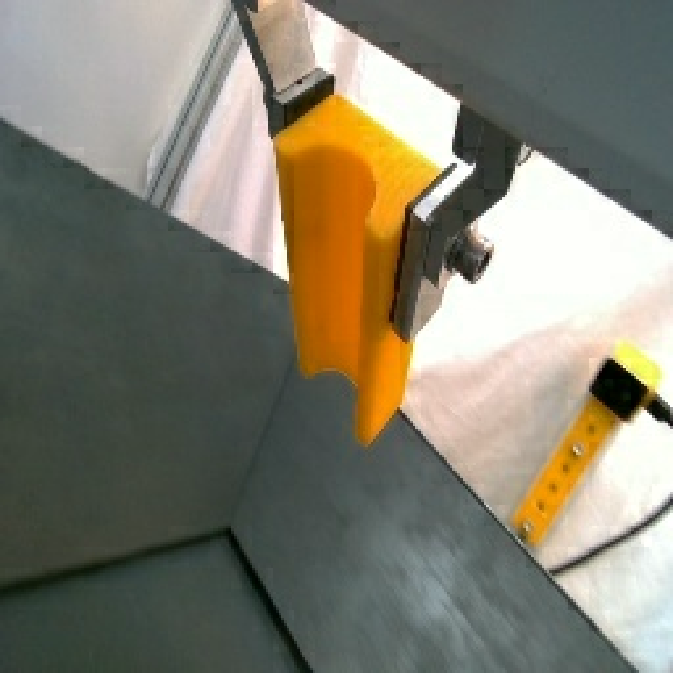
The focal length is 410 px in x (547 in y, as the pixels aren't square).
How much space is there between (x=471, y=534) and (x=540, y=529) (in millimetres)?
95

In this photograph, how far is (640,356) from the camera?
1.285 feet

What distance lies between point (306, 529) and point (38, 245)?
0.895ft

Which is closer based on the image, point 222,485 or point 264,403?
point 222,485

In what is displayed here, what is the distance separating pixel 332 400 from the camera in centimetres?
46.3

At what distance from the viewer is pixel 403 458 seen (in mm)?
429

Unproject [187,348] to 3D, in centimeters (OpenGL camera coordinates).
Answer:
(-12.3, -0.6, -35.8)

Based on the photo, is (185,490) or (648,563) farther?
(648,563)

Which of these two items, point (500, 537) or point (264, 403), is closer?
point (500, 537)

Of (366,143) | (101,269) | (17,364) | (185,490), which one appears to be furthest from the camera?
(185,490)

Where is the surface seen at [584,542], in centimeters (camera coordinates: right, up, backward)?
(28.2, -16.8, -44.8)

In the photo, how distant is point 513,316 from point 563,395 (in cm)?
8.3

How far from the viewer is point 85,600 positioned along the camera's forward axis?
0.26 m

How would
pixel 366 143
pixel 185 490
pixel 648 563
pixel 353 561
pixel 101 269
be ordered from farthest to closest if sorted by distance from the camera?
1. pixel 648 563
2. pixel 353 561
3. pixel 185 490
4. pixel 101 269
5. pixel 366 143

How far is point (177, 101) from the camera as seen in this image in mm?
795

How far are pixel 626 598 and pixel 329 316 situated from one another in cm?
44.5

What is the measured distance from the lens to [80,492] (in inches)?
10.59

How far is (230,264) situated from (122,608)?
24.2 centimetres

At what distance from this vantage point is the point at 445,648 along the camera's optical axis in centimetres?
33.8

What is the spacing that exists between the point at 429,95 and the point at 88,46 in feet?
1.81

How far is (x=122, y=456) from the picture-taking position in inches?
11.70

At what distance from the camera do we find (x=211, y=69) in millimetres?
762

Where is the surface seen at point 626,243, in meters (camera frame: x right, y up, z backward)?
(0.316, 0.076, -0.431)
